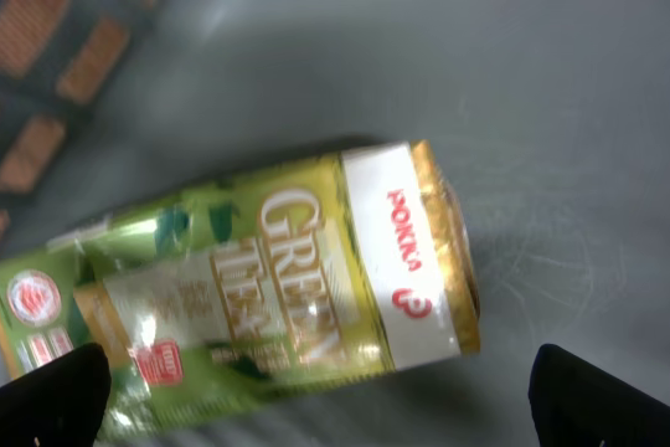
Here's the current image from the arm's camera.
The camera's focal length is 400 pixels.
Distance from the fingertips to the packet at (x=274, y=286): 2.4 centimeters.
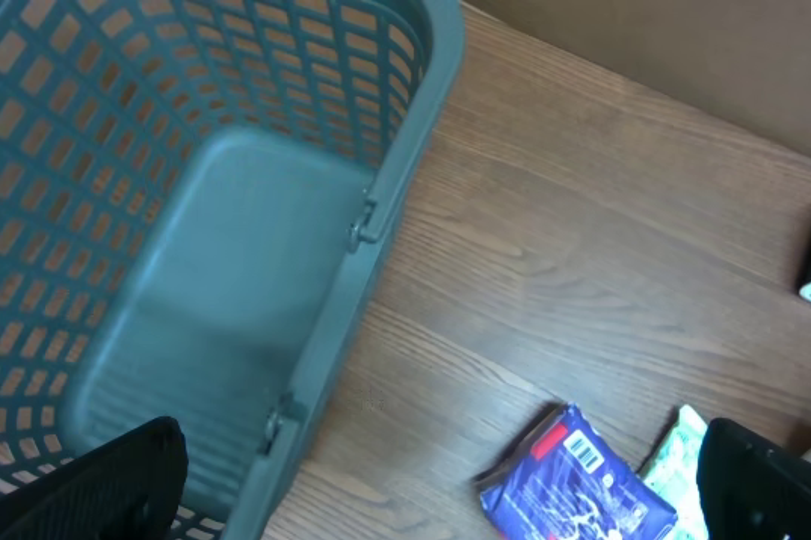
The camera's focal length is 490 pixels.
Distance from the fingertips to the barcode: 37.0 centimeters.
